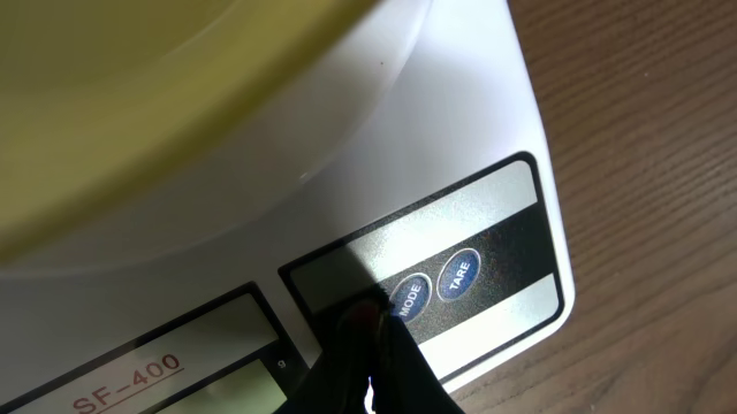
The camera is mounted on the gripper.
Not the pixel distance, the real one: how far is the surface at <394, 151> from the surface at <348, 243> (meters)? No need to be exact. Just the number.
0.02
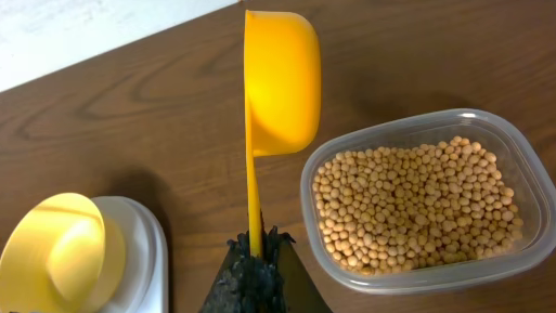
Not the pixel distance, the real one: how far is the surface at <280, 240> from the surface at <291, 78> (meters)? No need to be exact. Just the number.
0.05
